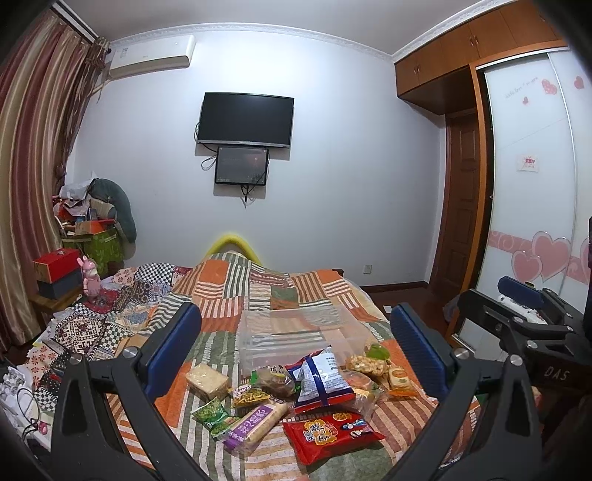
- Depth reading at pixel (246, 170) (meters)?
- 1.63 m
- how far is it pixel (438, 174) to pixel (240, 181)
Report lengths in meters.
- 2.07 m
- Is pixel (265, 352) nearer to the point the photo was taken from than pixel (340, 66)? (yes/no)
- yes
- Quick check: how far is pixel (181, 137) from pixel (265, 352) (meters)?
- 1.73 m
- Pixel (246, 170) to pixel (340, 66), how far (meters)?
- 1.35 m
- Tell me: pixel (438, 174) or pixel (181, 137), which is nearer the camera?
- pixel (181, 137)
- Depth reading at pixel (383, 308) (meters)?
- 1.86 m
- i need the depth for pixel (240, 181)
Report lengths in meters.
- 1.64 m
